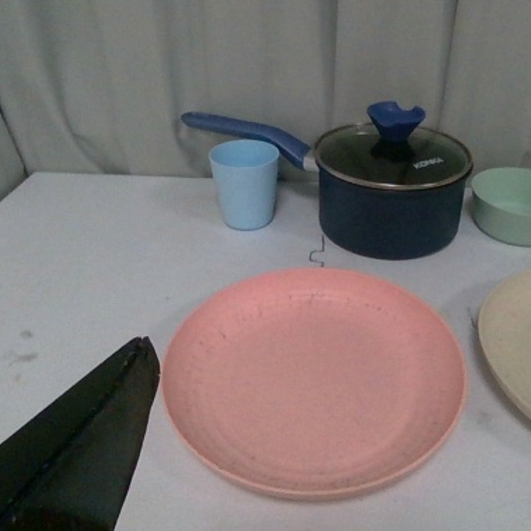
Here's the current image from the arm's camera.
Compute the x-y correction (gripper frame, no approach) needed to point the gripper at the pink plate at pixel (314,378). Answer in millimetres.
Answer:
It's 14 mm left and 253 mm down in the gripper's frame.
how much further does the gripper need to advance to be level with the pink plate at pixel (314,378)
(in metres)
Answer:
Still 0.242 m.
